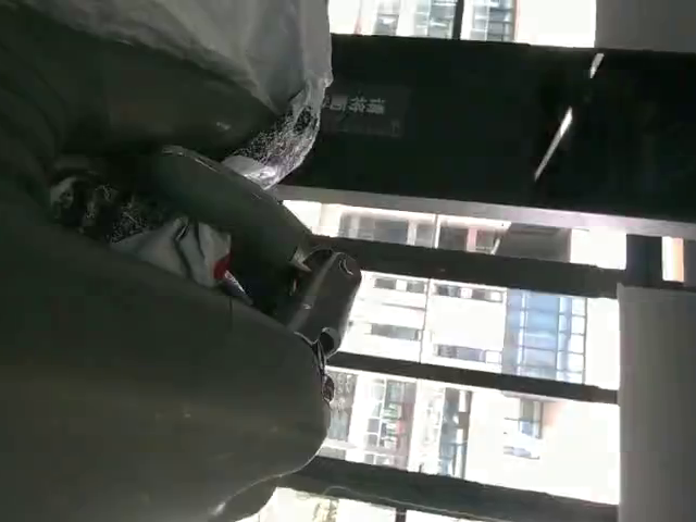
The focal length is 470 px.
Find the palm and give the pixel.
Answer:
(184, 234)

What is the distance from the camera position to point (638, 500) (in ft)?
5.942

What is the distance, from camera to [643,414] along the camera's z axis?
1.889 m

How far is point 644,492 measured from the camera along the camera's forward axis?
1.815 m

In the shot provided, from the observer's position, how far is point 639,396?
6.272 feet

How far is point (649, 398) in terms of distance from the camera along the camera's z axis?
190.1 cm

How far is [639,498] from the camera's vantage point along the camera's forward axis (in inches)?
71.33

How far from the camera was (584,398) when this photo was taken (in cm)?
203.9

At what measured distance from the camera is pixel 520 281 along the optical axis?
211.2cm
